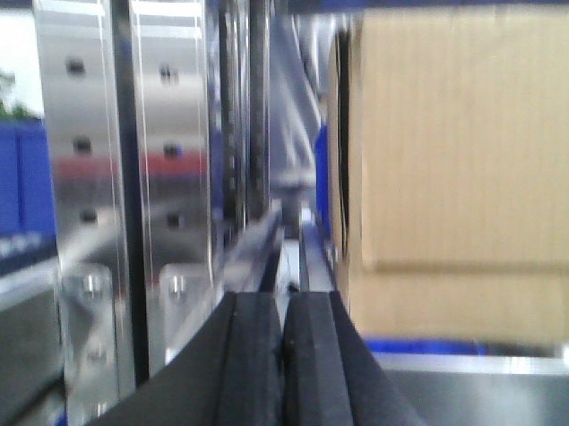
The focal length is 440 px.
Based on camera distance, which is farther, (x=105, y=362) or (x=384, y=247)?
(x=105, y=362)

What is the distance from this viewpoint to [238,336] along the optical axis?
3.28 inches

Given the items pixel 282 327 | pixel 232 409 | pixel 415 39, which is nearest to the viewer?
pixel 232 409

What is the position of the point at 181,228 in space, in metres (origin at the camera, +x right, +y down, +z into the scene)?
(-0.072, 0.011, 0.309)

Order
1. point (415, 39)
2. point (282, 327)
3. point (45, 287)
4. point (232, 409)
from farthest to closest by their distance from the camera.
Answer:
1. point (45, 287)
2. point (415, 39)
3. point (282, 327)
4. point (232, 409)

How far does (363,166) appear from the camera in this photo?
24.4 cm

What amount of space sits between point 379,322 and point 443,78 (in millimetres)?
141

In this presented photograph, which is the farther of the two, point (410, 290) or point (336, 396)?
point (410, 290)

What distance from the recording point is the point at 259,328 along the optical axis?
8.6 cm

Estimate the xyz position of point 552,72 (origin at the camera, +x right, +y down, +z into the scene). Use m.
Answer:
(0.140, -0.073, 0.233)

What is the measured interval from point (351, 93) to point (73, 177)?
0.187m

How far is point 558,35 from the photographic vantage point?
22.9cm

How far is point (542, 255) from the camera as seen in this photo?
0.836ft

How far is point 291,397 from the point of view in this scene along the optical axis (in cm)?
7.0

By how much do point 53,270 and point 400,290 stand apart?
234 mm

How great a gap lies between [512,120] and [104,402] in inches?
13.17

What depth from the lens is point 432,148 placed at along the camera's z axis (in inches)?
9.58

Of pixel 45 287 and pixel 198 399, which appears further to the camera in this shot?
pixel 45 287

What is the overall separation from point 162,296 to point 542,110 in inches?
10.59

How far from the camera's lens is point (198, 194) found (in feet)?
0.984

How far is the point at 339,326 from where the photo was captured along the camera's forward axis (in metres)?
0.089

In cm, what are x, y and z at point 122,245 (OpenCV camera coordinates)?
(-11.2, 2.3, 30.6)

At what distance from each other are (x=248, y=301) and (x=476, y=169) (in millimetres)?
193
